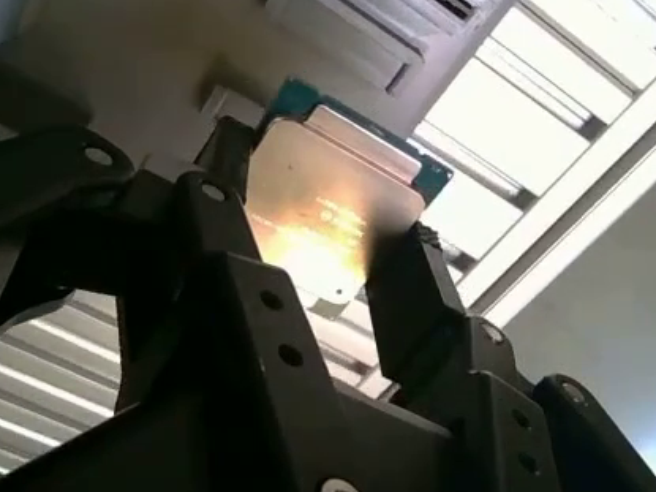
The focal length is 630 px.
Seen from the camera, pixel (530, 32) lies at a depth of 9in.
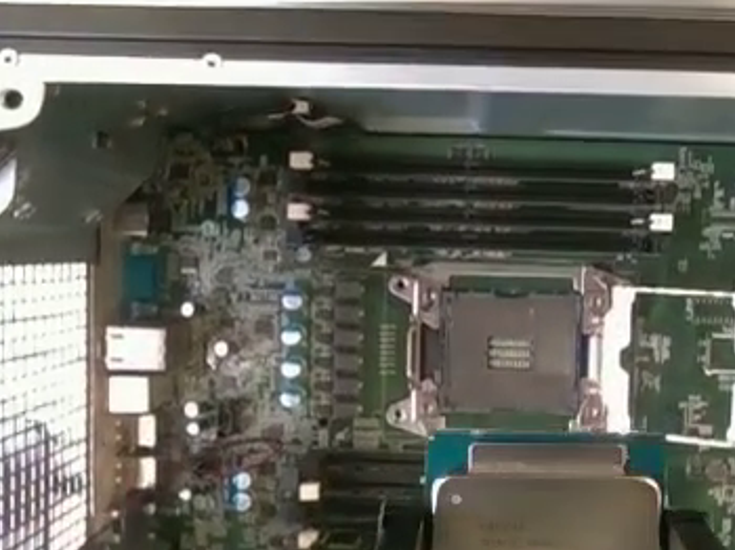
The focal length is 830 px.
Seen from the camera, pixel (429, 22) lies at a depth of 8in.
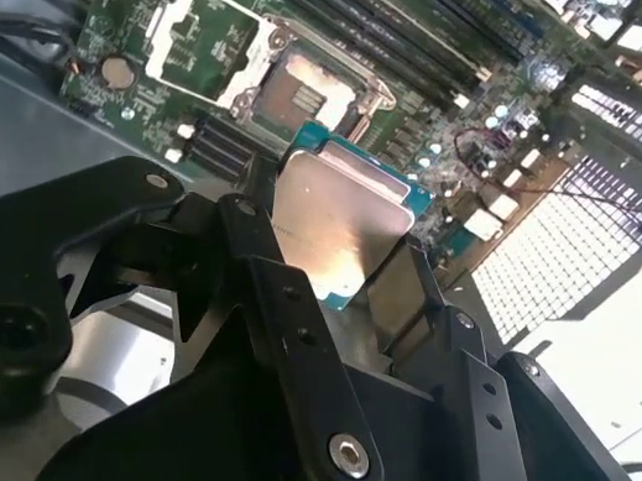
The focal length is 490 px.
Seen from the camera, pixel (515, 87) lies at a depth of 13in.
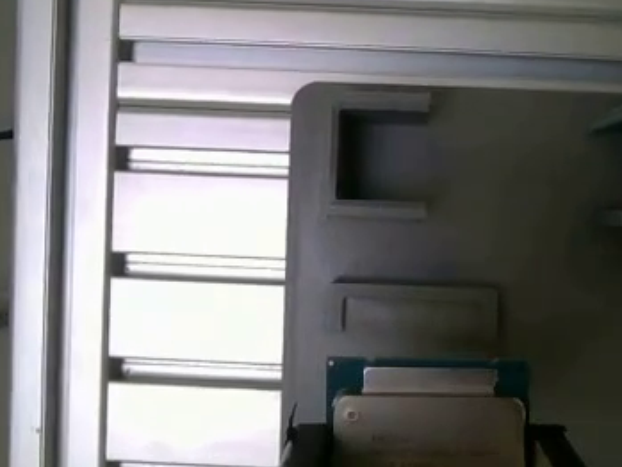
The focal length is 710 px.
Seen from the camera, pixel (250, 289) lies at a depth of 10in.
